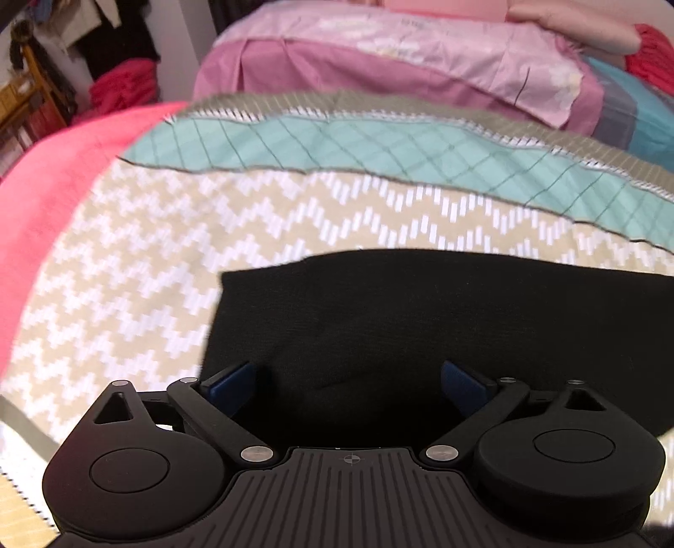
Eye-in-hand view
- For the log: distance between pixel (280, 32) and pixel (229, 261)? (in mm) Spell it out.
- seven hundred fifty millimetres
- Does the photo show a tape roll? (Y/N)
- N
